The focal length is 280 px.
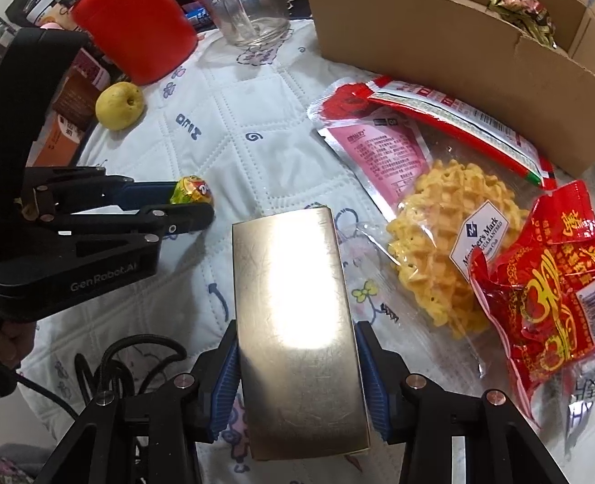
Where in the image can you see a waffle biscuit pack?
(442, 238)

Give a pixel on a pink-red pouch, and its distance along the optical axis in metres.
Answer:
[378, 148], 0.156 metres

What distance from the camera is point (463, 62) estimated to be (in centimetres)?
12.2

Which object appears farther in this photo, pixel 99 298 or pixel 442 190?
pixel 99 298

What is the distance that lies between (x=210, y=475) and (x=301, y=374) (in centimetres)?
12.6

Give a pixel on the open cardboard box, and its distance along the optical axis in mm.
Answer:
(464,71), 127 mm

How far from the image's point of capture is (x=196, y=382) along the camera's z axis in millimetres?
72

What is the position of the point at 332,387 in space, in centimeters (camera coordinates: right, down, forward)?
(1.2, 5.0, 8.6)

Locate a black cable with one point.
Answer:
(119, 344)

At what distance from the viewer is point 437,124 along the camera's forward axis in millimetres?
133

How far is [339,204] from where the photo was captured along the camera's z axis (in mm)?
158

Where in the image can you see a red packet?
[570, 287]

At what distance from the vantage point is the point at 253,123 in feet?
0.617

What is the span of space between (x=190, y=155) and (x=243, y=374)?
16.5cm

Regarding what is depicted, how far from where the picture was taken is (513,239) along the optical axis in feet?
0.351

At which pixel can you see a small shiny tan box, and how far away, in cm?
(297, 282), 10.5 cm

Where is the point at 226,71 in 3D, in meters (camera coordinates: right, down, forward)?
(-0.065, -0.157, 0.217)

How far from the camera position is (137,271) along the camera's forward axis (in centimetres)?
10.1

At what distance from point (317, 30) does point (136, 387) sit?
29.9 centimetres

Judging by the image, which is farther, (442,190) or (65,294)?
(442,190)

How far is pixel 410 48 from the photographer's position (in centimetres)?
13.9

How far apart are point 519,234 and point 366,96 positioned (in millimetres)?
119
